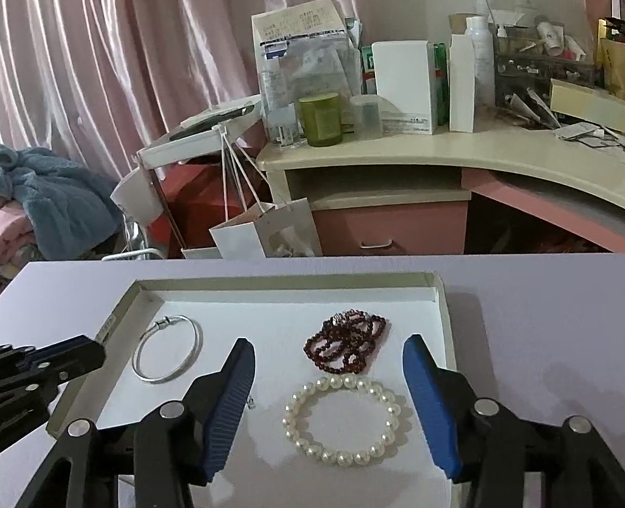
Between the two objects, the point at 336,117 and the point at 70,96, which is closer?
the point at 336,117

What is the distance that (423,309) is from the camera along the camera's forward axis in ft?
0.799

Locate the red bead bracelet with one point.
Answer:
(346,337)

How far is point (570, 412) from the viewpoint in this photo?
0.486 ft

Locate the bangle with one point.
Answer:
(167, 349)

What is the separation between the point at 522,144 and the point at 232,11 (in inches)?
31.60

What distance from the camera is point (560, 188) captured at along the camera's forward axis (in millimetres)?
449

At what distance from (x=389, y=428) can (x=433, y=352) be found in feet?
0.209

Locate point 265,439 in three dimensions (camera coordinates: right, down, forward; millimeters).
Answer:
(-31, 118, 188)

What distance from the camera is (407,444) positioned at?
0.550ft

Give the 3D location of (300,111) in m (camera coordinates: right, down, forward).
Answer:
(-0.025, -0.270, 0.594)

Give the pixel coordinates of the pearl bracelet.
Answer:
(343, 420)

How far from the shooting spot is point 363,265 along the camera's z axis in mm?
305

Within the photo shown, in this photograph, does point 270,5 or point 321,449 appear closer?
point 321,449

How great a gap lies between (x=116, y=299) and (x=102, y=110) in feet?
2.976

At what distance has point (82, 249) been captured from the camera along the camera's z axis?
0.892 m

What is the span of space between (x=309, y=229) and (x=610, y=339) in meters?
0.535

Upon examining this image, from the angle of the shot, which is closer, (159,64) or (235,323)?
(235,323)

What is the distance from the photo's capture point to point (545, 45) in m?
0.558

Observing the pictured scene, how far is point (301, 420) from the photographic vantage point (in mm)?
195
